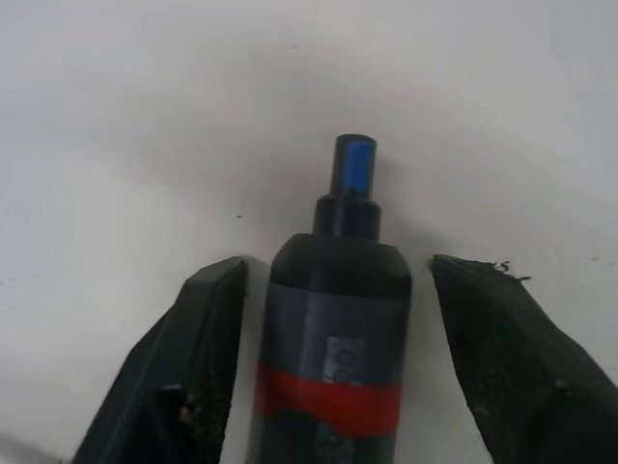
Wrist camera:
Q1. Looking at this photo, what's the depth of pixel x=391, y=296, in cm? Roughly is fine. Write numbers in words.
A1. Eight centimetres.

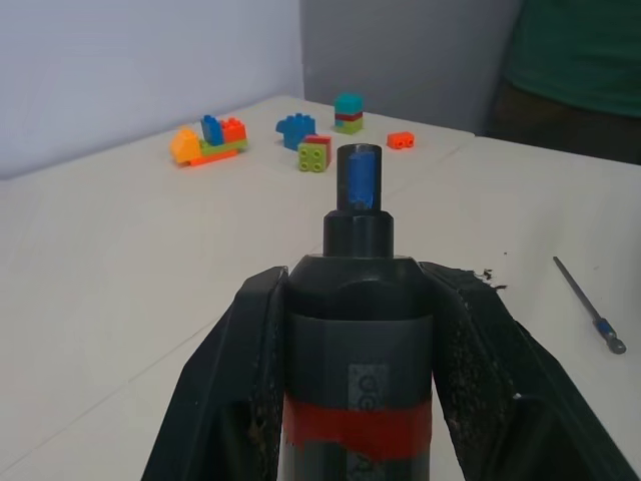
Q2. Looking at this photo, what's the depth of pixel x=418, y=452, in cm? Roughly is fine. Write numbers in words.
A2. Eight centimetres.

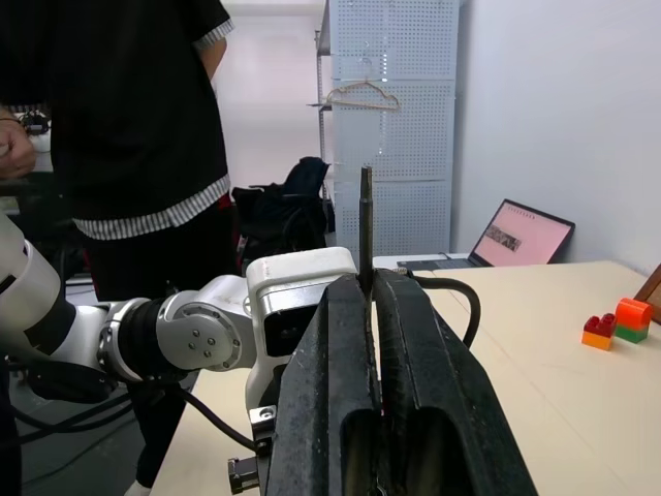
Q3. Looking at this photo, what's the depth of pixel x=382, y=321, in cm? Roughly is fine. Write numbers in words.
A3. Eight centimetres.

